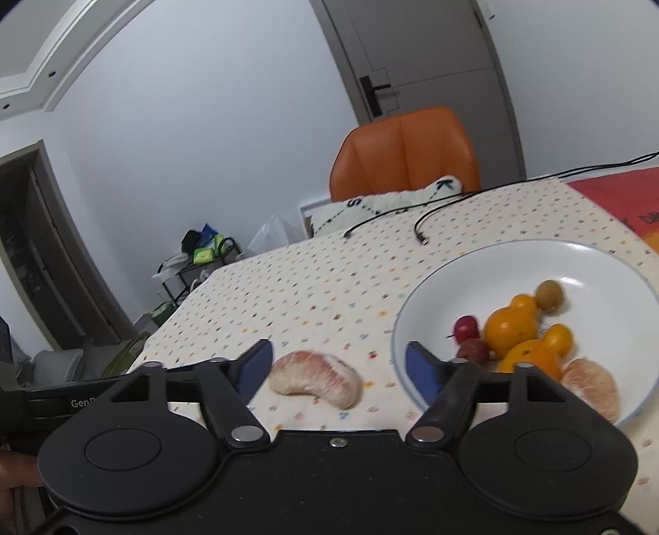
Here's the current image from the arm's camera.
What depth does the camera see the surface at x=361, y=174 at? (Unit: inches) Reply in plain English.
Depth: 36.0 inches.

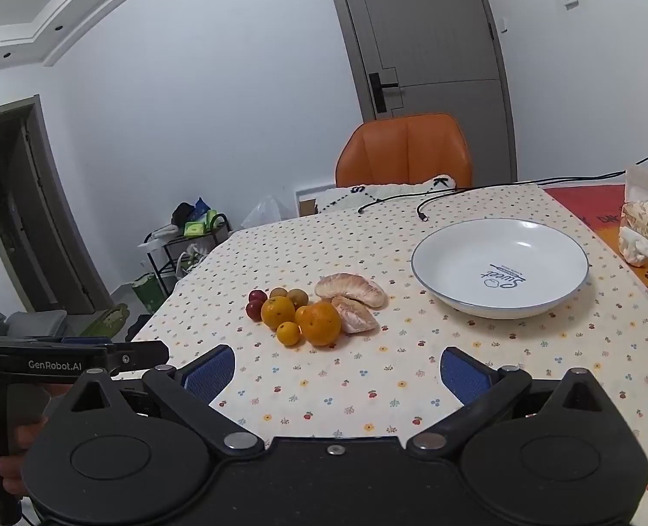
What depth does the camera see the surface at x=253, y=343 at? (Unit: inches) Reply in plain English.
Depth: 13.6 inches.

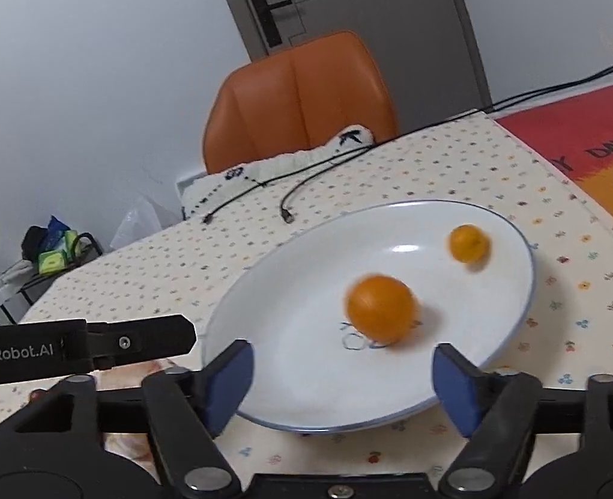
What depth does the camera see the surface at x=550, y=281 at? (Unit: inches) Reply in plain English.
Depth: 9.7 inches.

